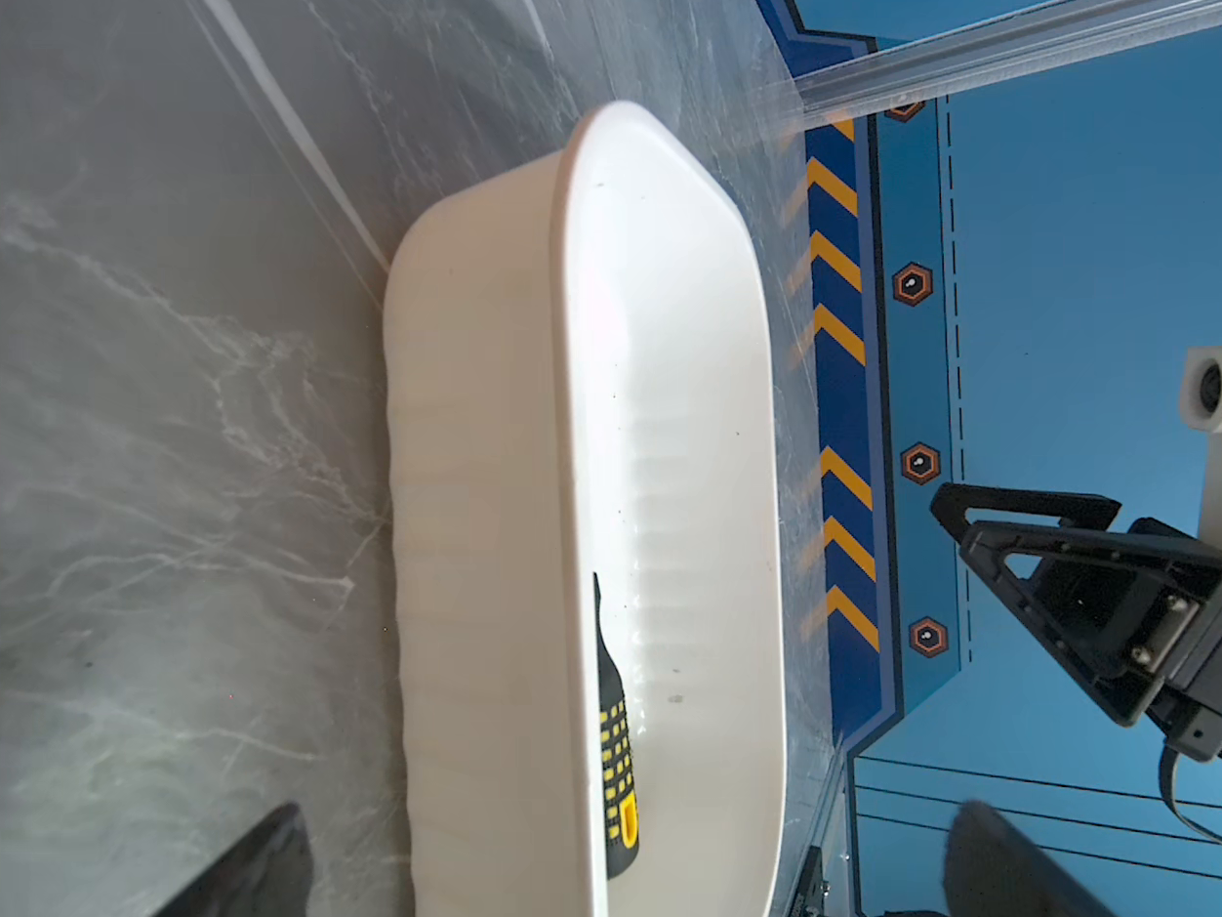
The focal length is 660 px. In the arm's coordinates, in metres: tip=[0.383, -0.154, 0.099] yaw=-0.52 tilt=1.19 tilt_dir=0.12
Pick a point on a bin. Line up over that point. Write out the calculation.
Bin: pixel (492, 460)
Spot straight below the gripper: (238, 766)
Error right in the image ≈ 0.023 m
Error up in the image ≈ 0.058 m
Image right, in the arm's axes = (cos(yaw), sin(yaw)) = (cos(-0.52), sin(-0.52)) = (0.868, -0.497)
Image up, in the arm's axes = (-sin(yaw), cos(yaw)) = (0.497, 0.868)
Move = error right × image right + error up × image up = 0.023 × (0.868, -0.497) + 0.058 × (0.497, 0.868) = (0.049, 0.039) m
Goal = tip + move = (0.383, -0.154) + (0.049, 0.039) = (0.432, -0.115) m
Distance to move = √(0.049² + 0.039²) = 0.063 m
Lined up to begin with (within 0.02 m)? 0.063 ≥ 0.02, so no
